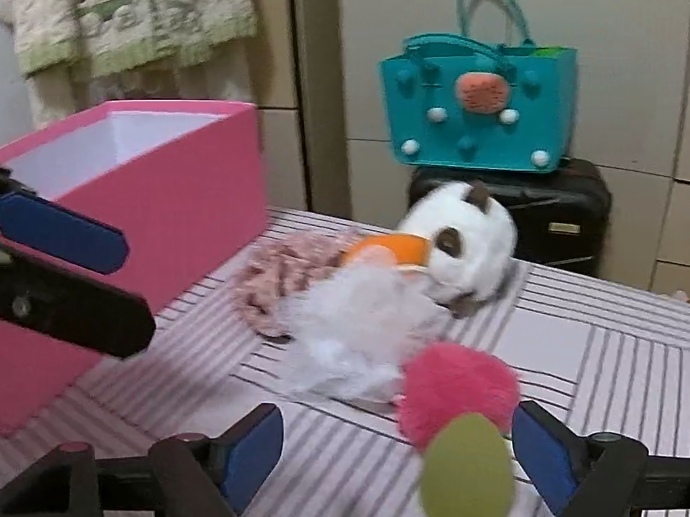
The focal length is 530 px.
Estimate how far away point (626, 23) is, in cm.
82.8
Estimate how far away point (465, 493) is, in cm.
19.7
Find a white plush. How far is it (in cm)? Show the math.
Position in the image: (488, 235)
Edge pixels: (436, 188), (490, 296)
Size in pixels = sqrt((490 - 436)**2 + (296 - 188)**2) = 121 px
True size ~ 7.8 cm
Distance from the camera = focal length * true size / size in pixels = 530 * 7.8 / 121 = 34.2 cm
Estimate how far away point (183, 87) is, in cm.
118.8
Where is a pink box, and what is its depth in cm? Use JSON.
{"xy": [175, 174], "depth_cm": 33.0}
